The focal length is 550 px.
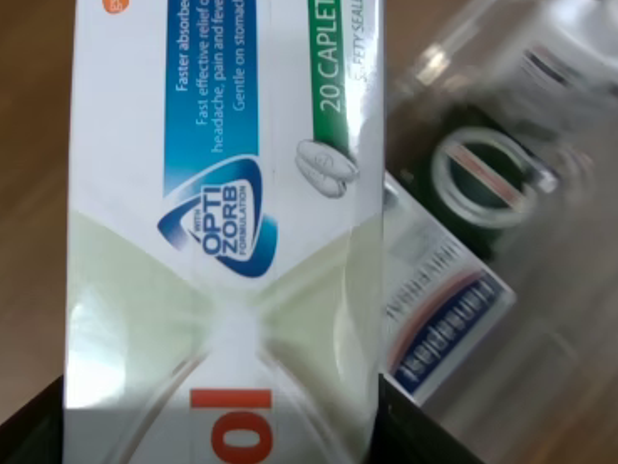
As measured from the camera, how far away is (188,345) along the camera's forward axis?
7.6 cm

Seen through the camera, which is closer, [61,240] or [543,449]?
[61,240]

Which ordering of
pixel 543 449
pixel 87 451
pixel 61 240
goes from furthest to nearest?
pixel 543 449
pixel 61 240
pixel 87 451

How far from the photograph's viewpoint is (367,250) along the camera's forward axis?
0.275 feet

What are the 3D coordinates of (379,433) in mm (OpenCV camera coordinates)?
(10, 29, 82)

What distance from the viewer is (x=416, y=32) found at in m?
0.359

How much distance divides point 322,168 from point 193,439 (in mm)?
43

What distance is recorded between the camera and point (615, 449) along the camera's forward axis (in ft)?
1.070

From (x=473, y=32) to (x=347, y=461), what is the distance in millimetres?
343

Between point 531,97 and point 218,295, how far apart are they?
0.858 ft

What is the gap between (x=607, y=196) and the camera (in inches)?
13.99

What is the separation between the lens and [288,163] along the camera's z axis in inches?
3.22

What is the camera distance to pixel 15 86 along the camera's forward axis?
31.2cm

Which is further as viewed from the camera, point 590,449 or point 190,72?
point 590,449

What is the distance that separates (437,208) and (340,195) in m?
0.233

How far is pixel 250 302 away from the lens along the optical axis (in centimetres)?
7.9

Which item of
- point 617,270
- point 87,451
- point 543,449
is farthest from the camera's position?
point 617,270

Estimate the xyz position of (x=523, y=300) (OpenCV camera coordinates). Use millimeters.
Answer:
(121, 39, 334)

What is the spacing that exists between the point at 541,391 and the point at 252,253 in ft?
0.964

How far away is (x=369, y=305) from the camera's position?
0.273ft

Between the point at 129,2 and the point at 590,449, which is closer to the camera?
the point at 129,2

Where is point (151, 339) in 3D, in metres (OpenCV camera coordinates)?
(-0.022, 0.015, 0.076)

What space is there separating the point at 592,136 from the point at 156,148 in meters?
0.347
